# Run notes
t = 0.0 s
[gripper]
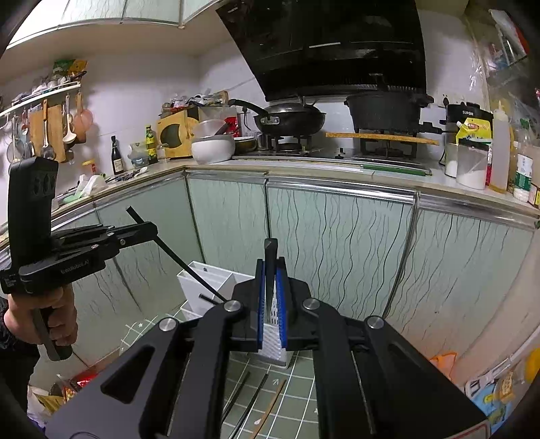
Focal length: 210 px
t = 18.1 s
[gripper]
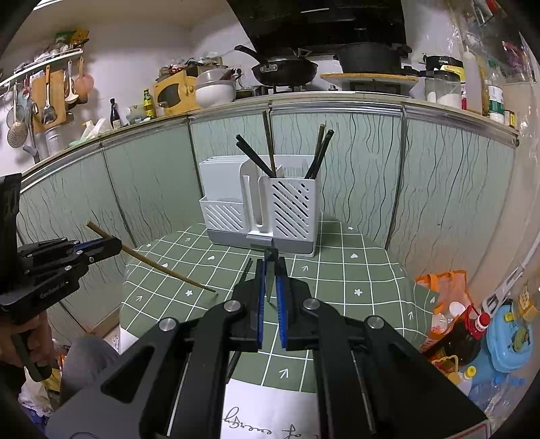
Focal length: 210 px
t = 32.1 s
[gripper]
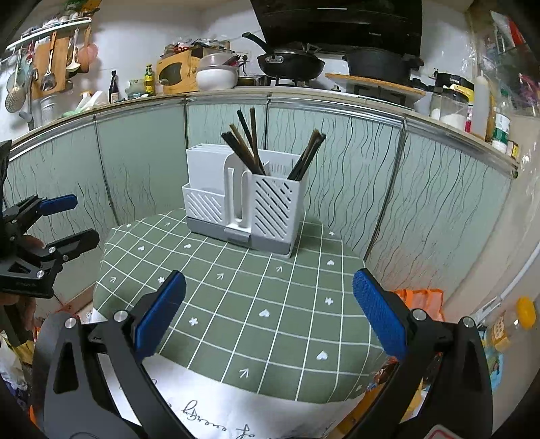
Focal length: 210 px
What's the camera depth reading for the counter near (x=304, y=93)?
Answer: About 22.4 inches.
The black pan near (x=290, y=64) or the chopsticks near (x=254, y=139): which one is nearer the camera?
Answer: The chopsticks is closer to the camera.
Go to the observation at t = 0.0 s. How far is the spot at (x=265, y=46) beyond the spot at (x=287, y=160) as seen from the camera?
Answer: Depth difference is 4.2 inches.
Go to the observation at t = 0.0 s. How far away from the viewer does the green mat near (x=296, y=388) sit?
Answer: 11.8 inches, roughly.
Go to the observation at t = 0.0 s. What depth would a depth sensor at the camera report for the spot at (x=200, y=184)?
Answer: About 33.8 inches.
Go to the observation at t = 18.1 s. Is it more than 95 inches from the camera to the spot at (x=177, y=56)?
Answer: no
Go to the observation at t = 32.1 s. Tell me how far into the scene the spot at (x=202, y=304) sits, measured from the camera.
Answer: It's roughly 11.7 inches from the lens.
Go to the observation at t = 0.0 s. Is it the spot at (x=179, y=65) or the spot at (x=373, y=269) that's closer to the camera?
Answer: The spot at (x=373, y=269) is in front.
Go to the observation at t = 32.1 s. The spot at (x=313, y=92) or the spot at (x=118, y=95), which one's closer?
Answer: That's the spot at (x=313, y=92).
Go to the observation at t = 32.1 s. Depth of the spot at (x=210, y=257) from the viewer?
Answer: Somewhere near 15.3 inches.
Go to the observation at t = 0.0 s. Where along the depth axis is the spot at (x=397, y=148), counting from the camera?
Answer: I'd say 25.4 inches.
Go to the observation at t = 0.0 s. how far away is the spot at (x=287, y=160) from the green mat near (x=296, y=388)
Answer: Around 25.0 inches.
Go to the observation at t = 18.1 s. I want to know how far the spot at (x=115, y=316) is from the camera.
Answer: Looks like 26.9 inches.
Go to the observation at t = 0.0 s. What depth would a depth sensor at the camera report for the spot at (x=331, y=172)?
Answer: About 20.5 inches from the camera.
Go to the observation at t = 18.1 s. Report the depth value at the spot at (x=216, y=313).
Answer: It's about 2.9 inches away.
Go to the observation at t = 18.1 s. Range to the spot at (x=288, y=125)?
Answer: 26.0 inches or so.
